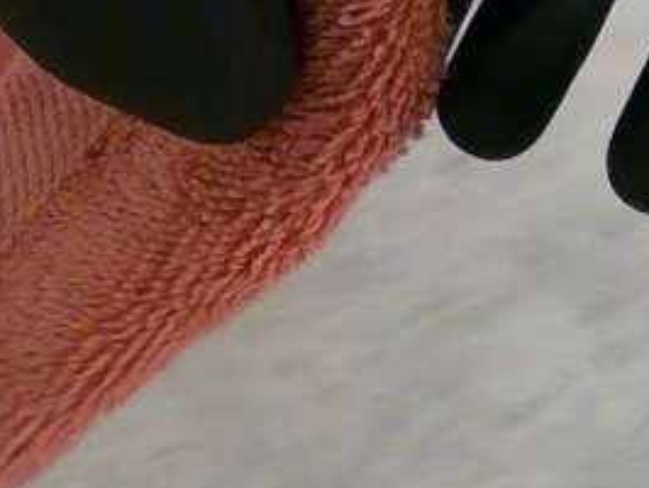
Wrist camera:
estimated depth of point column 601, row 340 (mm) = 563
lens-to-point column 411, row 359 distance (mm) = 547
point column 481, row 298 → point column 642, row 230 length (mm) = 112
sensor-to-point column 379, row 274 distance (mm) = 554
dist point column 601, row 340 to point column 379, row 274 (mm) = 137
